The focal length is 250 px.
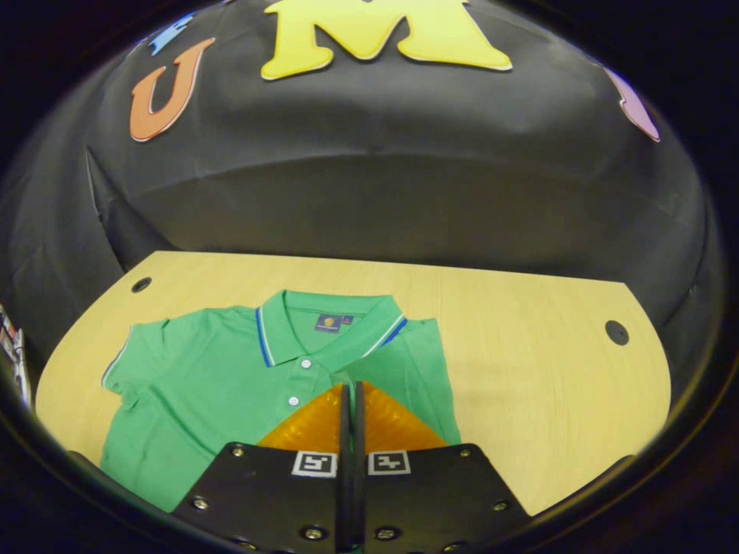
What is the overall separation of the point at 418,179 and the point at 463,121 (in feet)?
0.356

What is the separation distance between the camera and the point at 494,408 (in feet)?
0.558

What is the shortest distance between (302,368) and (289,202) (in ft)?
0.878

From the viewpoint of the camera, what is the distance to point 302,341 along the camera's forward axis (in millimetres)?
253

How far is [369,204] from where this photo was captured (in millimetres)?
327

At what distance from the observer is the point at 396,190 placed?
12.05 inches

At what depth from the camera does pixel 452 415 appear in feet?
0.561

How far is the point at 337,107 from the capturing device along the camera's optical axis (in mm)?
242

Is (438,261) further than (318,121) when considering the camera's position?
Yes

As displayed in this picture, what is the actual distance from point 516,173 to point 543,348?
24.3cm

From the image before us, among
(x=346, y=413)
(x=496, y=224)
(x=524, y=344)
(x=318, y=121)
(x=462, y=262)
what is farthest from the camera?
(x=462, y=262)

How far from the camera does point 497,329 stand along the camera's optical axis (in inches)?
9.92

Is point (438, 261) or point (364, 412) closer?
point (364, 412)

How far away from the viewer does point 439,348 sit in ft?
0.775

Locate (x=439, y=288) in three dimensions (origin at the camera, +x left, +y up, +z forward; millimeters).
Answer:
(-94, -18, 324)

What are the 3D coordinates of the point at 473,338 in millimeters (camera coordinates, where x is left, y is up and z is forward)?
(-115, -75, 247)

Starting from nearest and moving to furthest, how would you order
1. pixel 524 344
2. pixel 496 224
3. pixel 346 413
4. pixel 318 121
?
pixel 346 413 → pixel 524 344 → pixel 318 121 → pixel 496 224

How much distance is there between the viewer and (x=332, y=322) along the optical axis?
0.913 ft

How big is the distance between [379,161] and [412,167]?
0.041m

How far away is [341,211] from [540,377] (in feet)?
1.138

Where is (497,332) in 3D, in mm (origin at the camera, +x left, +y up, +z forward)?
(-148, -70, 249)

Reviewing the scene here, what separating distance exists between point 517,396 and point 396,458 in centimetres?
18.4

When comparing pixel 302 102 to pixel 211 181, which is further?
pixel 211 181
